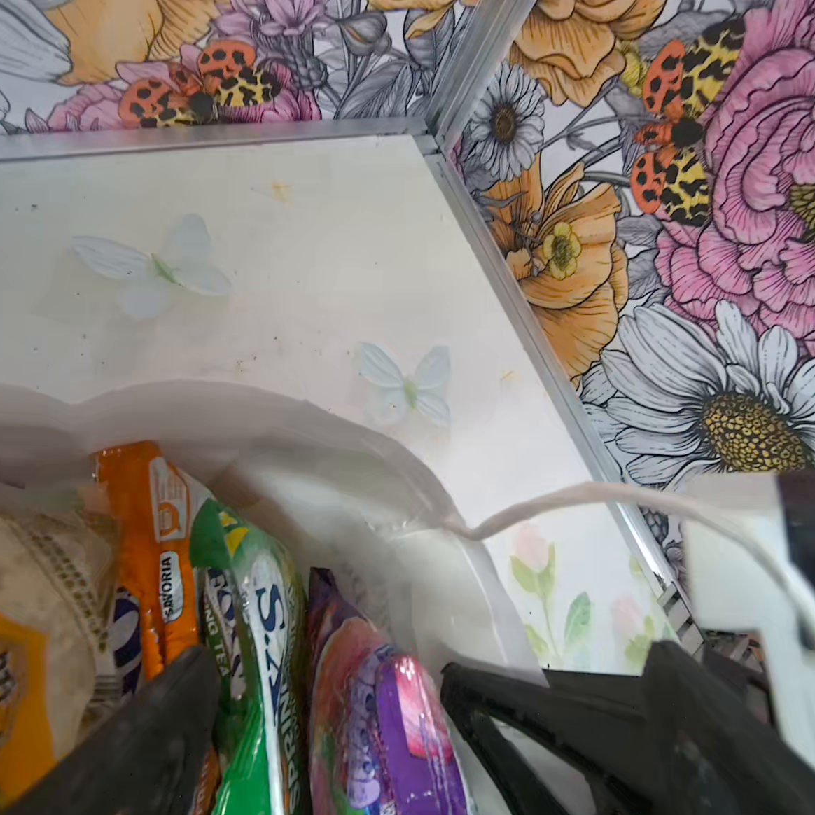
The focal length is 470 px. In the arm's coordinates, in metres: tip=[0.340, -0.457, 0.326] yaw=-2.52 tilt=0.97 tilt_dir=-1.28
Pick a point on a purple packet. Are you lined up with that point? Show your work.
Purple packet: at (388, 783)
Going straight down, the gripper lands at: (321, 662)
Offset right in the picture ≈ 0.016 m
Offset up in the picture ≈ -0.030 m
Picture right, in the arm's axes = (cos(yaw), sin(yaw)) = (cos(-2.52), sin(-2.52)) = (-0.813, -0.582)
Picture up, in the arm's axes = (-sin(yaw), cos(yaw)) = (0.582, -0.813)
Move = offset right · picture right + offset up · picture up = 0.016 · (-0.813, -0.582) + (-0.030) · (0.582, -0.813) = (-0.030, 0.015) m
Goal = tip + move = (0.340, -0.457) + (-0.030, 0.015) = (0.310, -0.442) m
Distance to move = √((-0.030)² + 0.015²) = 0.034 m
Lined up (within 0.02 m)? 0.034 ≥ 0.02, so no
